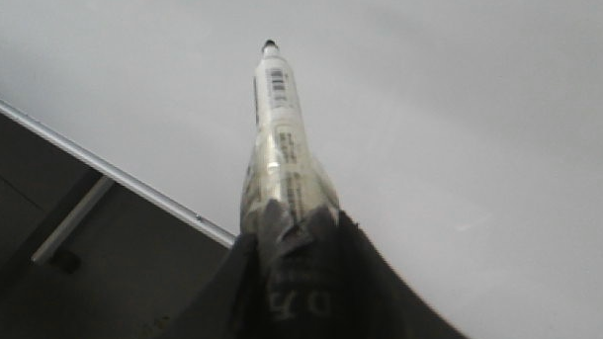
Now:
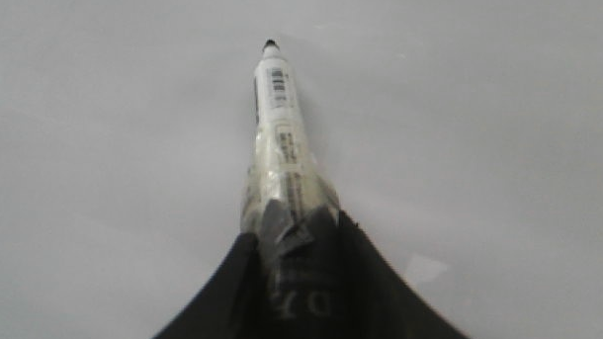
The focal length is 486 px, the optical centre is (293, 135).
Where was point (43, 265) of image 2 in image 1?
[184, 81]
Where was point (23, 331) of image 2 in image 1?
[152, 144]
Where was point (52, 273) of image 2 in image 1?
[191, 88]
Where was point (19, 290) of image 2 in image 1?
[158, 105]
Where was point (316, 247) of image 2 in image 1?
on the gripper
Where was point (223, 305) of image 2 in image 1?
on the gripper
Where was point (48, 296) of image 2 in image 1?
[182, 110]
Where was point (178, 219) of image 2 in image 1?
[306, 41]
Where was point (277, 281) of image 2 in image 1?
on the gripper
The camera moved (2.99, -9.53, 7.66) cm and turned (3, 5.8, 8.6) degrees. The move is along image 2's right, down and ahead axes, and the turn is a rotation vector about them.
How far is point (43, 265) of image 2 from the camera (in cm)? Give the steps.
Same point in image 1: (184, 81)
Lens distortion: small
Without the rotation = (184, 81) rotated by (-3, -5.8, -8.6) degrees = (126, 126)
Disparity in y = 126 - 265 = -139 px
Pixels from centre = 126 - 135 = -9 px
Depth = (focal length * move down - pixels from centre * move ahead) / disparity = (486 * (-9.53) - (-9) * 7.66) / (-139) = (-4631.58 - (-68.94)) / (-139) = -4562.64 / (-139) = 32.8 cm
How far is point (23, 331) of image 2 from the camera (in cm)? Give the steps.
Same point in image 1: (152, 144)
Lens distortion: small
Without the rotation = (152, 144) rotated by (-3, -5.8, -8.6) degrees = (101, 196)
Disparity in y = 196 - 331 = -135 px
Pixels from centre = 196 - 135 = 61 px
Depth = (focal length * move down - pixels from centre * move ahead) / disparity = (486 * (-9.53) - 61 * 7.66) / (-135) = (-4631.58 - 467.26) / (-135) = -5098.84 / (-135) = 37.8 cm
